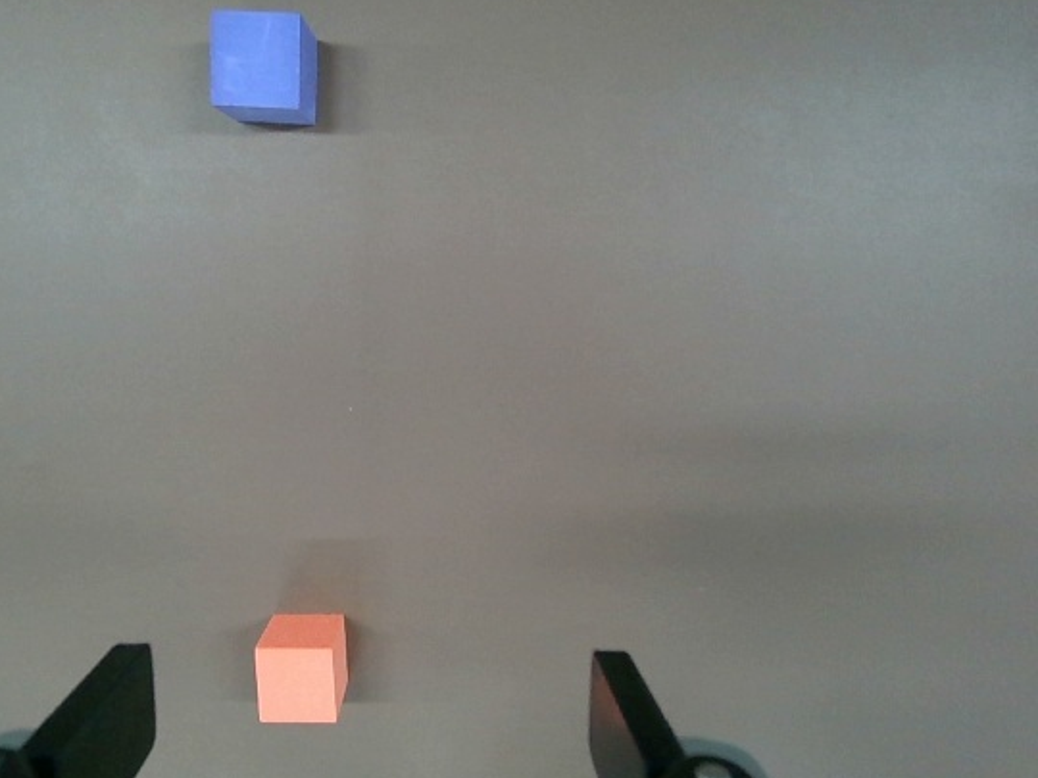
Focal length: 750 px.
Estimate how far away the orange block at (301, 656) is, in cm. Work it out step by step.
Real span ≈ 8.4 cm
Opposite edges: (301, 613), (301, 723)
Span in the image = 723 - 613 = 110 px
Distance = focal length * real span / span in the image = 750 * 8.4 / 110 = 57.3 cm
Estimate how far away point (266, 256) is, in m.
0.569
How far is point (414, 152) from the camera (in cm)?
55.2
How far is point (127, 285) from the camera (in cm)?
57.7
